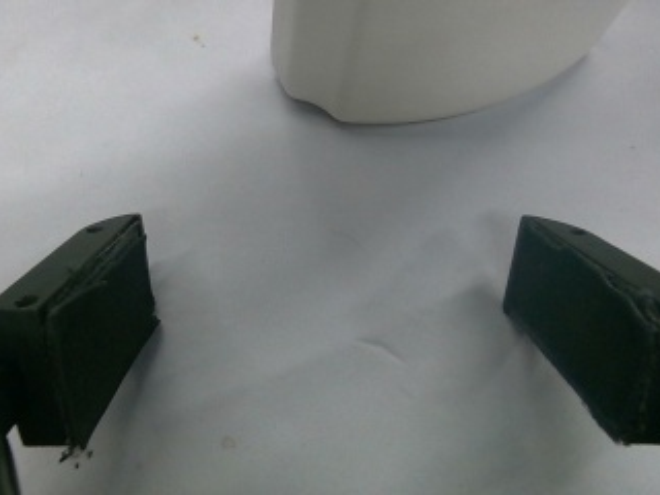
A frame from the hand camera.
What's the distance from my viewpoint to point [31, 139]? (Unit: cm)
11.2 centimetres
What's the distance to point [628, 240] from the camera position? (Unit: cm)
11.3 centimetres
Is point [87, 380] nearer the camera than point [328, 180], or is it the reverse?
point [87, 380]
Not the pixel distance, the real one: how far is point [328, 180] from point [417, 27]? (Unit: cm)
3.9 centimetres
